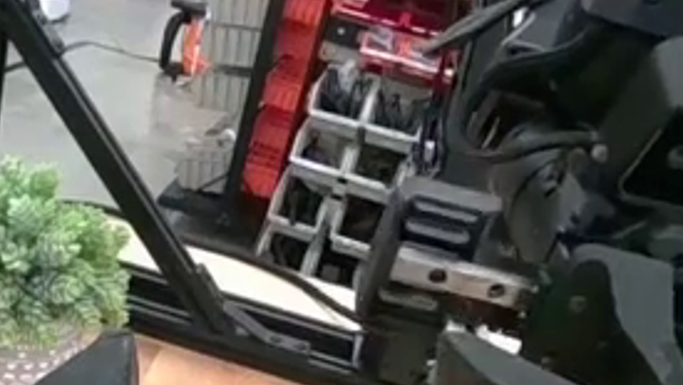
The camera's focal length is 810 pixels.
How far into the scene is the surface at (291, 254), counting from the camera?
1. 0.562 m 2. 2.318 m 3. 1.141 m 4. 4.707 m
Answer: 2.
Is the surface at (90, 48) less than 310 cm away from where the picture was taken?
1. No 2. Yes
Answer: 1.
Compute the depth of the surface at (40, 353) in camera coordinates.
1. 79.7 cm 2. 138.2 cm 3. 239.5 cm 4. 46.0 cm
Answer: 4.
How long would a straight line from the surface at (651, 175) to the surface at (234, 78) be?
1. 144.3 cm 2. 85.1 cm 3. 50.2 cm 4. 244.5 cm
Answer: 4.
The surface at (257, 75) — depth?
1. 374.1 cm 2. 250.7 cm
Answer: 2.
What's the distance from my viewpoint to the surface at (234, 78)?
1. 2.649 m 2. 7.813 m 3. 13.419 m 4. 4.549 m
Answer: 1.
